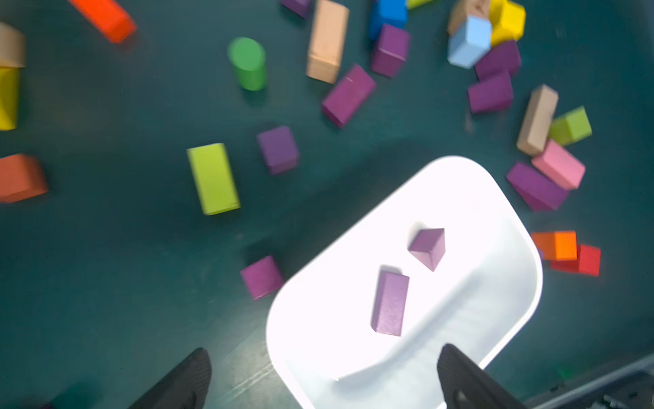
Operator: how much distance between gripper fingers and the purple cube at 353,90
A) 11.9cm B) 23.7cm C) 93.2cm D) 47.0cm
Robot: B
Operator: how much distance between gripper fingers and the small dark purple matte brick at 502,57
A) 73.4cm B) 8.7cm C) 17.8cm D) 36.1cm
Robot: D
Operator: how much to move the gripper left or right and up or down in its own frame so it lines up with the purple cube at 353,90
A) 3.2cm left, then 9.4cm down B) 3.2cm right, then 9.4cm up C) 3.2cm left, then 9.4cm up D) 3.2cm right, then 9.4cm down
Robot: B
